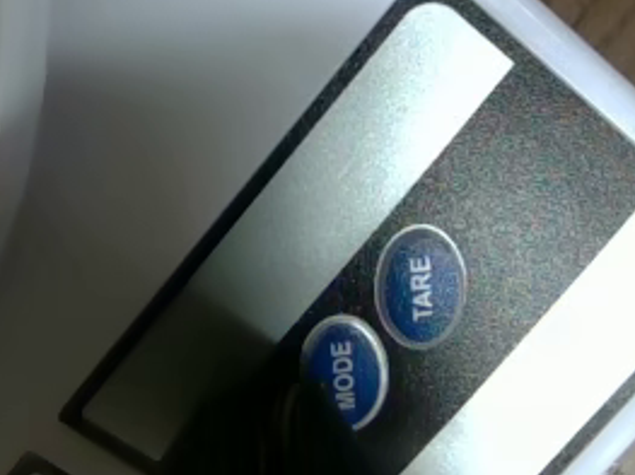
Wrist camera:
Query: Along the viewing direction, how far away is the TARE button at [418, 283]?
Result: approximately 9.6 cm
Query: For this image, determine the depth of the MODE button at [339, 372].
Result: approximately 9.8 cm
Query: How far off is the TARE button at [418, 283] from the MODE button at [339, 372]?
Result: approximately 1.5 cm
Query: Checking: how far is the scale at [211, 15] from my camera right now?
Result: approximately 8.4 cm
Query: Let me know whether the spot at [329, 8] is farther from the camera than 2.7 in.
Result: yep
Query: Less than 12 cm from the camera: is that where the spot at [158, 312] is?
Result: yep
